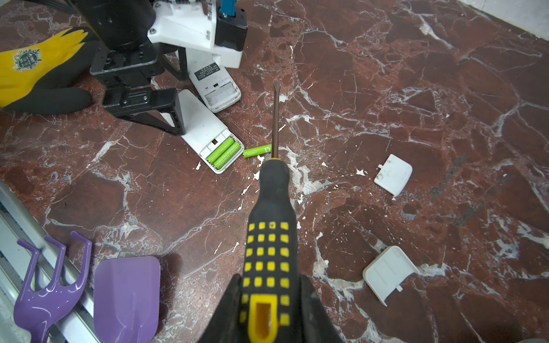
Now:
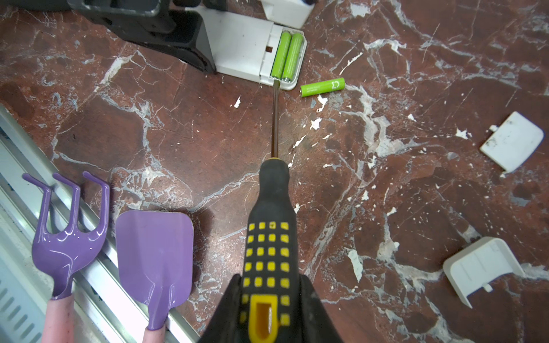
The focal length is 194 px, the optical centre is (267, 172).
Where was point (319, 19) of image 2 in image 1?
[254, 106]
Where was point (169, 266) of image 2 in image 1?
[139, 307]
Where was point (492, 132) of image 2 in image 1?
[380, 169]
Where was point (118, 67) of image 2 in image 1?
[107, 148]
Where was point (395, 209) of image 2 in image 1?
[321, 233]
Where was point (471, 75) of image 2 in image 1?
[359, 132]
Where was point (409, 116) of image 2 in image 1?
[322, 163]
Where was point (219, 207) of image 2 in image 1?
[184, 249]
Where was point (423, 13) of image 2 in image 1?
[322, 97]
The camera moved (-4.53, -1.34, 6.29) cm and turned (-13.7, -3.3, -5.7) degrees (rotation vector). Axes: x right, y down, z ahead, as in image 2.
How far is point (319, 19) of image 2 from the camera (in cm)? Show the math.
In image 1: (254, 106)
Lens distortion: small, but non-square pixels can throw off triangulation
Depth ~ 20.5 cm
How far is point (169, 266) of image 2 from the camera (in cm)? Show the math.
In image 1: (139, 307)
Lens distortion: small, but non-square pixels can throw off triangulation
Depth ~ 18.6 cm
